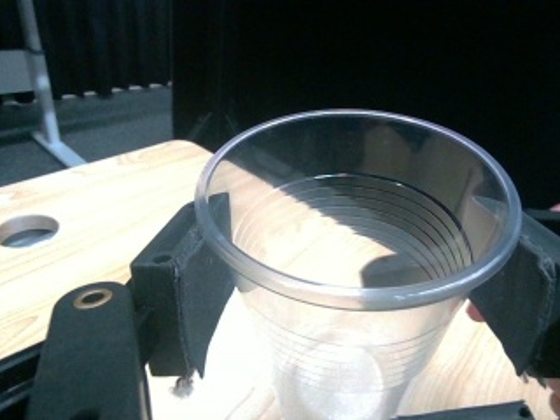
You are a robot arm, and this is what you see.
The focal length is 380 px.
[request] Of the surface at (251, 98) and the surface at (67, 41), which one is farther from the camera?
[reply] the surface at (67, 41)
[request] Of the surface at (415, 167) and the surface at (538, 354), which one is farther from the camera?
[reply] the surface at (415, 167)
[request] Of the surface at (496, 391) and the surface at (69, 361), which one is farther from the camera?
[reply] the surface at (496, 391)
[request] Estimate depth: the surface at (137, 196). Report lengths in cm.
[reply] 44.2 centimeters
